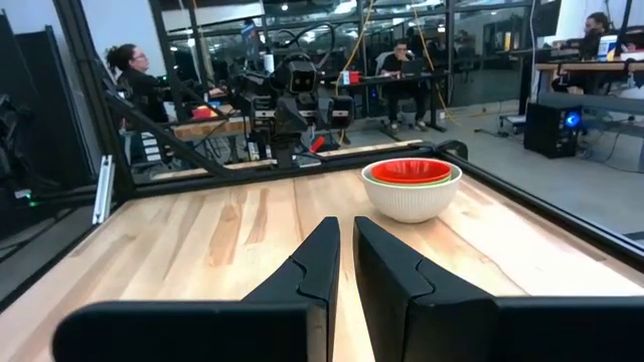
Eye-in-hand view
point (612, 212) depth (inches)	72.3
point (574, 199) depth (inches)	80.2
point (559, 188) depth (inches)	86.3
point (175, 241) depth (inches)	19.6
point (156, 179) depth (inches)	29.7
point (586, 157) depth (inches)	105.1
